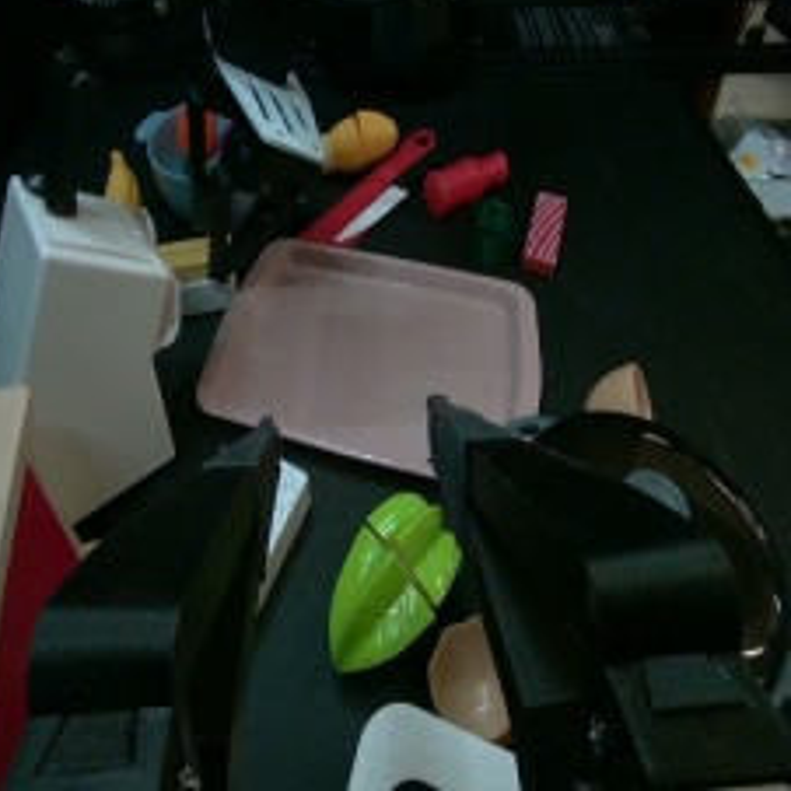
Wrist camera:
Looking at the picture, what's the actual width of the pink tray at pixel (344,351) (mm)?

Approximately 156 mm.

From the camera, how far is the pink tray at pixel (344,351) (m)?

Approximately 0.436 m.

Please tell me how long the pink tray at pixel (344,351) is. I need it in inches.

Approximately 9.8 in.

